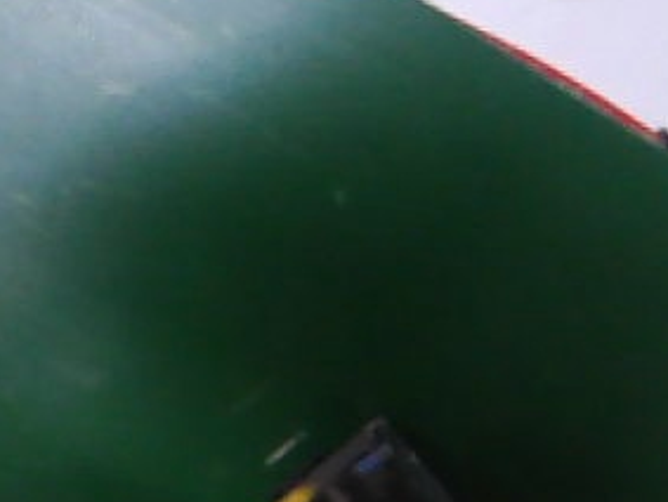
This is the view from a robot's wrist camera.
Query: Depth reading at pixel (581, 321) in mm?
Result: 164 mm.
Query: Tell me how far it is between pixel (581, 321) and pixel (378, 222). I need it in mm.
Result: 32 mm.
Query: How far off is pixel (518, 380) from whoever took this picture in mm?
Result: 163 mm.
Query: Find the distance between pixel (364, 104) and pixel (135, 251). I need it in mm.
Result: 37 mm.
